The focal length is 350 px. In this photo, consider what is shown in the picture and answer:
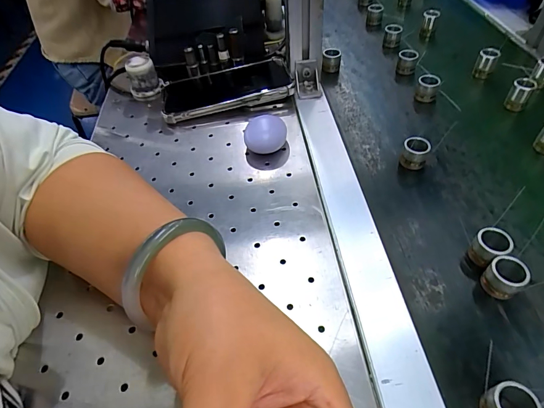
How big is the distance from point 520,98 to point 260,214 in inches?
12.82

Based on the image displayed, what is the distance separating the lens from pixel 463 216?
1.039 feet

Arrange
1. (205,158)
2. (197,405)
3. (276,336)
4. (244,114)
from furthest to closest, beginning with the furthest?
(244,114)
(205,158)
(276,336)
(197,405)

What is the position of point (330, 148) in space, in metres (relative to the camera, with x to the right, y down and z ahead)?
(0.068, -0.064, 0.405)

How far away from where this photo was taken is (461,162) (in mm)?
359

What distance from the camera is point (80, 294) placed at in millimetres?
284

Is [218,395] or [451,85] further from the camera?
[451,85]

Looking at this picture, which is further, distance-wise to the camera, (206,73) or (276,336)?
(206,73)

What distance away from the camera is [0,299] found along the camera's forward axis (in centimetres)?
17.0

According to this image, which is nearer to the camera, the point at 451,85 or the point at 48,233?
the point at 48,233

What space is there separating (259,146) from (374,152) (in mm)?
123

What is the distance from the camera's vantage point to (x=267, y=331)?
15.5cm

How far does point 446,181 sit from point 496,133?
111mm

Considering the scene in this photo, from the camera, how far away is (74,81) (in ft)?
2.78

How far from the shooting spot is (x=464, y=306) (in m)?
0.27

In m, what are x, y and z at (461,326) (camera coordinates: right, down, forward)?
(0.138, 0.089, 0.256)

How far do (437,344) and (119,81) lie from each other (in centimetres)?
47.9

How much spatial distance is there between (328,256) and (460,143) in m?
0.21

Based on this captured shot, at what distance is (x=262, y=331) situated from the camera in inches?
6.07

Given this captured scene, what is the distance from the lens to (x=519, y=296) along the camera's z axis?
266 millimetres

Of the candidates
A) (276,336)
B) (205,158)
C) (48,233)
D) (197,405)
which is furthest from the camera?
(205,158)

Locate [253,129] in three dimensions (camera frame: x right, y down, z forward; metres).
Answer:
(-0.020, -0.080, 0.376)

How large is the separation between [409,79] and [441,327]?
336 millimetres
